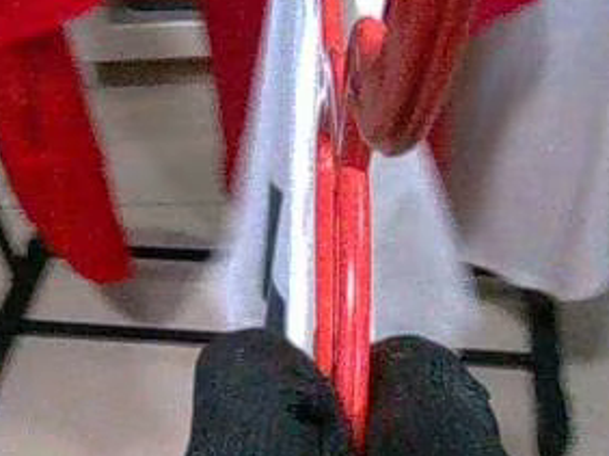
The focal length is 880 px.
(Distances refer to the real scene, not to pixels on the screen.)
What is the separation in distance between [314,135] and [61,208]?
2.461ft

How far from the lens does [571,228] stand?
802 mm

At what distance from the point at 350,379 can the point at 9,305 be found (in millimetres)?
1032

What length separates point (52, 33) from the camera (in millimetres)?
689

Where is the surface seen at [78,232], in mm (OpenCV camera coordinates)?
(-222, 5, 834)

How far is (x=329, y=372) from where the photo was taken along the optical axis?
90mm

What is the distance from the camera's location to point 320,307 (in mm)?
96

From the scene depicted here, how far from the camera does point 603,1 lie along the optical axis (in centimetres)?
67.1

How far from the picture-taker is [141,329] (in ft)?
3.385

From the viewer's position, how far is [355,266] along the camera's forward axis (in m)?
0.098

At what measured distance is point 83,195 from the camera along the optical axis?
2.683 ft

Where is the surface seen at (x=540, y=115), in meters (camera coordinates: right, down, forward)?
(0.205, -0.097, 0.773)

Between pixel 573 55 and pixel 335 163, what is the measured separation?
654mm

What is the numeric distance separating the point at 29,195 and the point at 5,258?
201mm

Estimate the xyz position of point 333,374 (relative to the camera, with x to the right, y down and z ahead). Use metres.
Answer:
(0.003, 0.015, 0.089)

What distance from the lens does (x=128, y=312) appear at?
1.069m

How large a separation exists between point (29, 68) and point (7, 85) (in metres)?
0.061
